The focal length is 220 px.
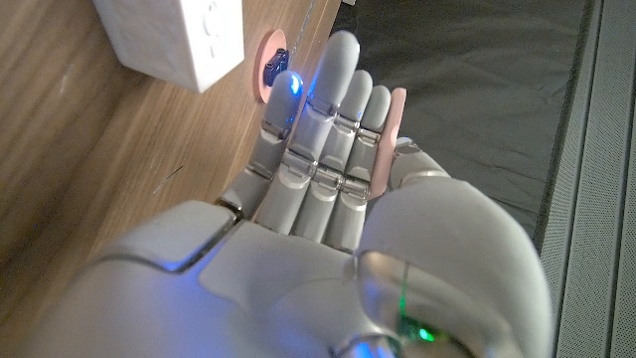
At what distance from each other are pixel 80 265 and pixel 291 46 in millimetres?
410

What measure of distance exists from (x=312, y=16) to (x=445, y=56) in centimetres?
50.3

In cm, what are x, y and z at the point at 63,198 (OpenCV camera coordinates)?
(-14.8, 0.6, 12.7)

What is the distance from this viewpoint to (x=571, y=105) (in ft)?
2.380

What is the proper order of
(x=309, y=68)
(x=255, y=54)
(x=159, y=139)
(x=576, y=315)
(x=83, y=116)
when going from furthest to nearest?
(x=576, y=315) > (x=309, y=68) > (x=255, y=54) > (x=159, y=139) > (x=83, y=116)

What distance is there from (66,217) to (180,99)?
10.8 cm

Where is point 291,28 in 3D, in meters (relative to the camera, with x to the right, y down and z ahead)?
(-0.053, -0.257, 0.388)

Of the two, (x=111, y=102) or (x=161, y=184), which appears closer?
(x=111, y=102)

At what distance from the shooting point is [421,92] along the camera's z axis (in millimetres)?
721

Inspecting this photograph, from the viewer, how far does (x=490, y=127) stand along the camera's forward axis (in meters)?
0.716

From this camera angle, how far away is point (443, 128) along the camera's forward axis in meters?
0.712

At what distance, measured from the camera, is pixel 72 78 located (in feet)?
0.372

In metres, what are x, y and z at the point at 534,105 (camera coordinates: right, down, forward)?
(0.697, -0.246, 0.726)

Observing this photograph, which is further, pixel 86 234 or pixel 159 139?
pixel 159 139

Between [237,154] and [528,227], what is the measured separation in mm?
866

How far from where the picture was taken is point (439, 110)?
71.7cm

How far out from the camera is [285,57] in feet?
1.164

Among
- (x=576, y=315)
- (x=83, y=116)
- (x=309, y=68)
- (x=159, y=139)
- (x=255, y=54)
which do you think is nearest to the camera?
(x=83, y=116)

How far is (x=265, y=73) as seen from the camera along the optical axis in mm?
323

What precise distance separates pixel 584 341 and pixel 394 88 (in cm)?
142.3

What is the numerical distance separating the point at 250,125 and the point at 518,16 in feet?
3.223

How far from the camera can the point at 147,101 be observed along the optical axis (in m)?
0.160
